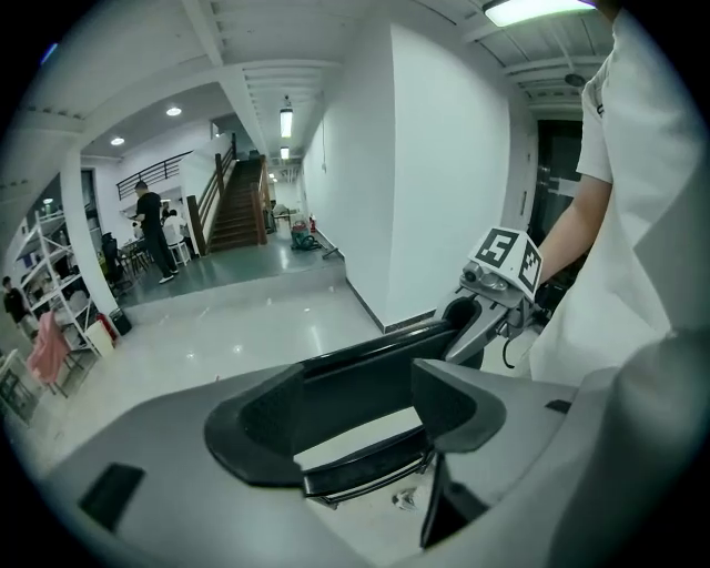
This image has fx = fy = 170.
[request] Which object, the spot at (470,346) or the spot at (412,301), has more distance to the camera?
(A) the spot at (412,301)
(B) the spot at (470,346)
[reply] (A) the spot at (412,301)
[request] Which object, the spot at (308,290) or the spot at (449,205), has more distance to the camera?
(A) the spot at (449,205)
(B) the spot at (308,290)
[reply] (B) the spot at (308,290)
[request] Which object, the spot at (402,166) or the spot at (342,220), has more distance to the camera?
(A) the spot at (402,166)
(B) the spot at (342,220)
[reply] (B) the spot at (342,220)
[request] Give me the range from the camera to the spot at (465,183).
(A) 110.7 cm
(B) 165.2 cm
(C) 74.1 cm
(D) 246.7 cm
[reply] (A) 110.7 cm
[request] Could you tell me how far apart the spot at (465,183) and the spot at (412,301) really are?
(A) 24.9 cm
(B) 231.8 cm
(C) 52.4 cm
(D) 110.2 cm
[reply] (D) 110.2 cm
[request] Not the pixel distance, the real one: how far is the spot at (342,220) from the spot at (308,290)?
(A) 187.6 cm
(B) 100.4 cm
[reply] (B) 100.4 cm
